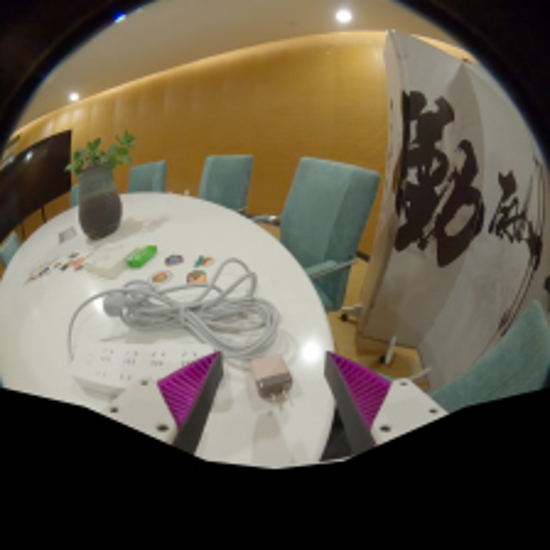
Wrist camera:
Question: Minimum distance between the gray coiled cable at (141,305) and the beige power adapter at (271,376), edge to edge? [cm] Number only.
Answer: 1.6

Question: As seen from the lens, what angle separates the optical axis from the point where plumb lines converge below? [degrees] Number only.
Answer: 57

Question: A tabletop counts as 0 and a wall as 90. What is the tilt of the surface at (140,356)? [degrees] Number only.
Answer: 2

